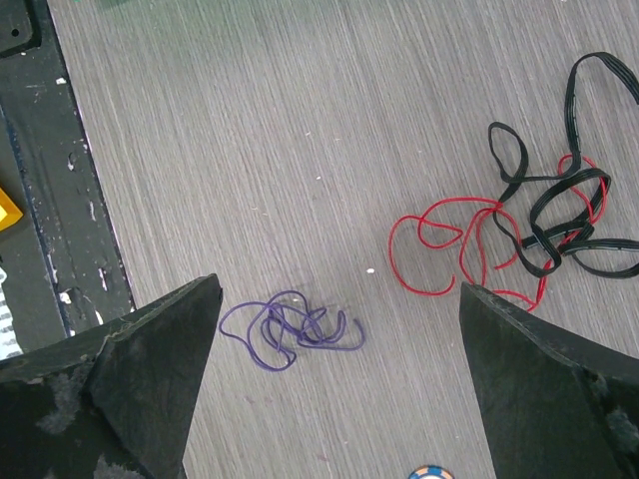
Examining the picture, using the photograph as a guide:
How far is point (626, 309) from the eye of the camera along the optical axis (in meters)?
0.297

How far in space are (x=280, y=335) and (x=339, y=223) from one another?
0.326ft

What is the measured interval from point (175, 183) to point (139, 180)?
3.1 centimetres

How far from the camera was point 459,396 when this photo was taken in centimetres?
31.7

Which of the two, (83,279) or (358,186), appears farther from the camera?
(83,279)

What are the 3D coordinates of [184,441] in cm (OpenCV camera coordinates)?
(-3.8, 5.7, 12.3)

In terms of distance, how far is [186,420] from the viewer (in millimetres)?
125

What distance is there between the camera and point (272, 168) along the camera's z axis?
0.337 meters

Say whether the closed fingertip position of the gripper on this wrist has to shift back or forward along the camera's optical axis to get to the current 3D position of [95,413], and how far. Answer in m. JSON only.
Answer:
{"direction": "back", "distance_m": 0.070}

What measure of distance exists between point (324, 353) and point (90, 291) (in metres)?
0.199

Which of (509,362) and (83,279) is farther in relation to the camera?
(83,279)

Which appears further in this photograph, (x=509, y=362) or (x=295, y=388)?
(x=295, y=388)

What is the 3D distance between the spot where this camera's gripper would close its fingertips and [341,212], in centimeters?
18.4

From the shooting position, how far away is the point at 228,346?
34.6cm

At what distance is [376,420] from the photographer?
12.90 inches

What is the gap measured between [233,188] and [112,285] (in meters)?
0.129

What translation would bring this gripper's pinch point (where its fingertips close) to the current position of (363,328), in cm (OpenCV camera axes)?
(2.8, 5.1, 17.9)

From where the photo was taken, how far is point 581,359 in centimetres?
7.7

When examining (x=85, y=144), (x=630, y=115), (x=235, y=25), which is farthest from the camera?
(x=85, y=144)

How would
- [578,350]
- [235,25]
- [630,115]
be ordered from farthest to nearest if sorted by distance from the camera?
[235,25], [630,115], [578,350]

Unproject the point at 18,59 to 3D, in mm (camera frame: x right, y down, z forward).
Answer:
(-247, -148, 368)

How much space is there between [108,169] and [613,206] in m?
0.389

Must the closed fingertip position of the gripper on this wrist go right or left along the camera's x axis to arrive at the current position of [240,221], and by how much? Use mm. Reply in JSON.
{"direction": "left", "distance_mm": 68}

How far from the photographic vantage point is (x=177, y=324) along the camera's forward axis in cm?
11.7

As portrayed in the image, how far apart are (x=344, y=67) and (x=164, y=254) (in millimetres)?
204

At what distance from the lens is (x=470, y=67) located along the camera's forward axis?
312mm

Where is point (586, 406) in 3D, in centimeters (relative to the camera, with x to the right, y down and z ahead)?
(4.5, 2.8, 6.9)
